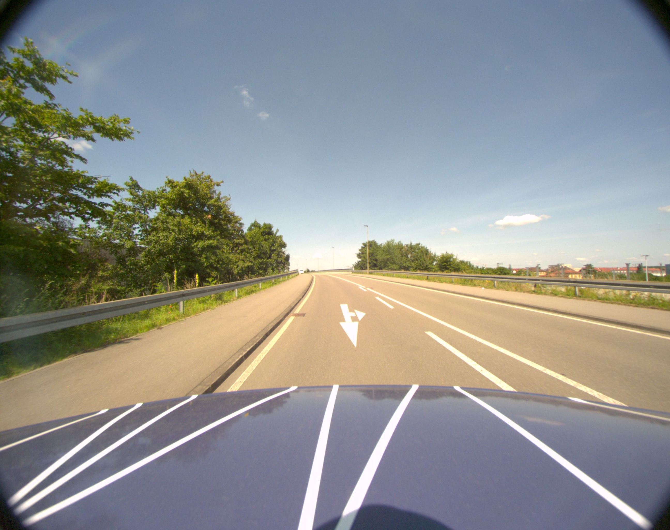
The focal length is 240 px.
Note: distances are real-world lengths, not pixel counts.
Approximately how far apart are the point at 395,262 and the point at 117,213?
33521 mm

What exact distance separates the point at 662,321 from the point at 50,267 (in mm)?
15431

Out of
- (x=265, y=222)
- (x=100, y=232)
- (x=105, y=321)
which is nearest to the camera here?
(x=105, y=321)

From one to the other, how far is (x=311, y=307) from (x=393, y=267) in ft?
94.9

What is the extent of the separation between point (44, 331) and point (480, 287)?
17.0 metres

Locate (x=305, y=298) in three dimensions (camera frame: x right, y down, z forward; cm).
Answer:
(-165, 163, 1243)

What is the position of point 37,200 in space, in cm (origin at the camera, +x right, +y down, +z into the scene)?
(-792, -176, 624)

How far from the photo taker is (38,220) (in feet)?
20.2

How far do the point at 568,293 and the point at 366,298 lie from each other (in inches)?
324

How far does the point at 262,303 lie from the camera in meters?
9.80

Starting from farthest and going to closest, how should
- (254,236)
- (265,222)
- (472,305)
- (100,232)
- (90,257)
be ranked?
(265,222) → (254,236) → (100,232) → (472,305) → (90,257)

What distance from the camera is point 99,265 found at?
7.12 meters

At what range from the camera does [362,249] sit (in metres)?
54.4

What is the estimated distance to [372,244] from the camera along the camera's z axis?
55.7 metres

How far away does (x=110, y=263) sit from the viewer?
303 inches

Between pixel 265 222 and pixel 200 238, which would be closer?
pixel 200 238

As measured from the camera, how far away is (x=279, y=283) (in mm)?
19733

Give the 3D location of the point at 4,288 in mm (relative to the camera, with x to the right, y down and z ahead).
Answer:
(-6570, 408, 4652)

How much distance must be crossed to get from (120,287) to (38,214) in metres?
5.12

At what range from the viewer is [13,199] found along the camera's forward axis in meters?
5.81

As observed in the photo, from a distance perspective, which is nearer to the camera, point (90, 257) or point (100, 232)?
point (90, 257)

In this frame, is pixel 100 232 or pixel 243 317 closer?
pixel 243 317

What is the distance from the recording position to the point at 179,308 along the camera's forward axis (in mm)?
7638
